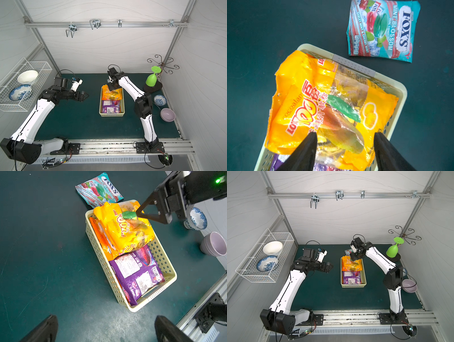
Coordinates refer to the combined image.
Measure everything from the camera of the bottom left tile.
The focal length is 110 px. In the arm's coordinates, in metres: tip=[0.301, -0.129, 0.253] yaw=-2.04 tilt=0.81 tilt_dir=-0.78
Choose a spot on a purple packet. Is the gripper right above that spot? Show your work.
Purple packet: at (136, 271)
Spot straight below the gripper: (82, 304)
Error right in the image ≈ 0.145 m
Error up in the image ≈ 0.085 m
Image right, in the arm's axes = (cos(yaw), sin(yaw)) = (cos(-2.04), sin(-2.04)) = (-0.452, -0.892)
Image up, in the arm's axes = (-sin(yaw), cos(yaw)) = (0.892, -0.452)
Move = error right × image right + error up × image up = 0.145 × (-0.452, -0.892) + 0.085 × (0.892, -0.452) = (0.010, -0.168) m
New position = tip + move = (0.301, -0.129) + (0.010, -0.168) = (0.311, -0.297) m
Length of the move = √(0.010² + (-0.168)²) = 0.168 m
Lined up (within 0.02 m)? 0.168 ≥ 0.02, so no
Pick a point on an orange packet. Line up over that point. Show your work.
Orange packet: at (100, 236)
Spot straight below the gripper: (82, 304)
Error right in the image ≈ 0.034 m
Error up in the image ≈ 0.174 m
Image right, in the arm's axes = (cos(yaw), sin(yaw)) = (cos(-2.04), sin(-2.04)) = (-0.452, -0.892)
Image up, in the arm's axes = (-sin(yaw), cos(yaw)) = (0.892, -0.452)
Move = error right × image right + error up × image up = 0.034 × (-0.452, -0.892) + 0.174 × (0.892, -0.452) = (0.140, -0.109) m
New position = tip + move = (0.301, -0.129) + (0.140, -0.109) = (0.441, -0.238) m
Length of the move = √(0.140² + (-0.109)²) = 0.177 m
Lined up before moving (within 0.02 m)? 0.177 ≥ 0.02, so no
